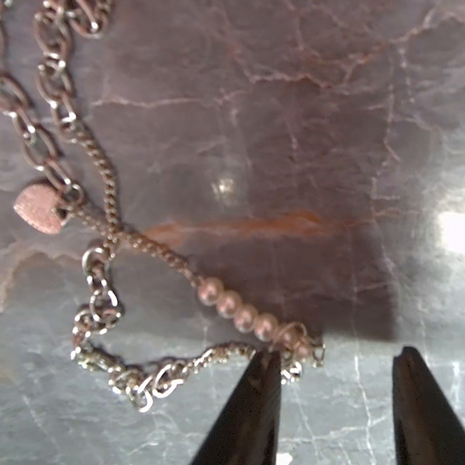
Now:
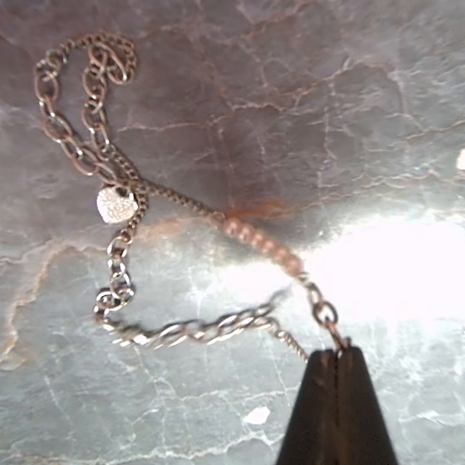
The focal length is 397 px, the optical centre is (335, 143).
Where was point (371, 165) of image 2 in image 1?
[451, 172]
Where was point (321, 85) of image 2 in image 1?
[386, 50]
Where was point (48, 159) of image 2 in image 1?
[0, 139]
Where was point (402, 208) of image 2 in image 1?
out of view
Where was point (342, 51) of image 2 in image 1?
out of view
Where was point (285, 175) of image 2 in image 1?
[325, 180]
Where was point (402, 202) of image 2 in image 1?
out of view
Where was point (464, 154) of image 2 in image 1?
out of view
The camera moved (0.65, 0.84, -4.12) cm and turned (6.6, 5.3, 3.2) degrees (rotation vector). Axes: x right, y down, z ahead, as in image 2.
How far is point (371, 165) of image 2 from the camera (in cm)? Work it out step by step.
Same point in image 1: (451, 172)
Lens distortion: small
With the camera's turn undone = (451, 172) rotated by (-6.6, -5.3, -3.2) degrees = (416, 212)
Disparity in y = 212 − 165 = 47 px
Pixels from centre = 212 − 143 = 69 px
Depth = (focal length × move down − pixels from centre × move ahead) / disparity = (397 × 0.84 − 69 × (-4.12)) / 47 = (333.48 − (-284.28)) / 47 = 617.76 / 47 = 13.1 cm
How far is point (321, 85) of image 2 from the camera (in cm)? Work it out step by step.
Same point in image 1: (386, 50)
Lens distortion: small, but non-square pixels can throw off triangulation
Depth by eye ≈ 12.4 cm
